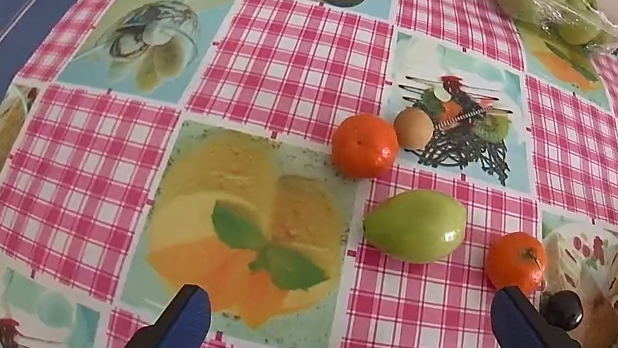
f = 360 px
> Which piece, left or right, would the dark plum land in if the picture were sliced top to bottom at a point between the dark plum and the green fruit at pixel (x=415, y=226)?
right
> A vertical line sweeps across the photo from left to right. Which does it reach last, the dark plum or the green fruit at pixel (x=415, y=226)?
the dark plum
